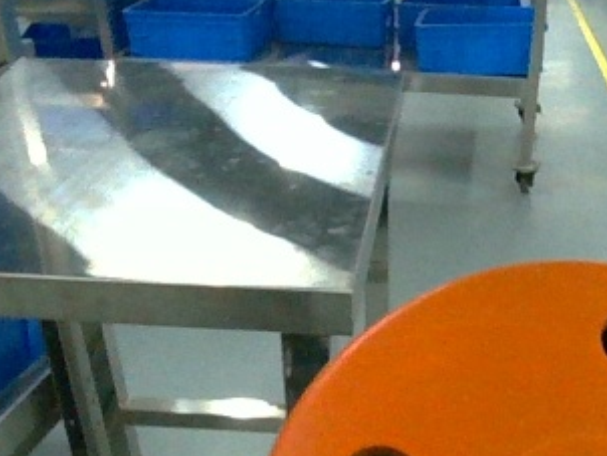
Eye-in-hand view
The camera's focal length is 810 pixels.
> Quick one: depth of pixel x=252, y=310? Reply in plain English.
Looking through the camera, pixel x=252, y=310 is about 0.594 m away.
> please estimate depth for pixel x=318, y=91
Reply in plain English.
Pixel x=318, y=91 lies at roughly 1.057 m from the camera.
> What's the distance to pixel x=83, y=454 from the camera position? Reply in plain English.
Seen from the camera, pixel x=83, y=454 lies at a depth of 1.472 m.
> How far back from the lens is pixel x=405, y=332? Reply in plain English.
The camera sees pixel x=405, y=332 at a depth of 0.081 m.
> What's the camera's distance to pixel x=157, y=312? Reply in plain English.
Pixel x=157, y=312 lies at roughly 0.607 m from the camera.
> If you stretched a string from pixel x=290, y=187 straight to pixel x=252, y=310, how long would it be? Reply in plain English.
The distance of pixel x=290, y=187 from pixel x=252, y=310 is about 0.195 m.
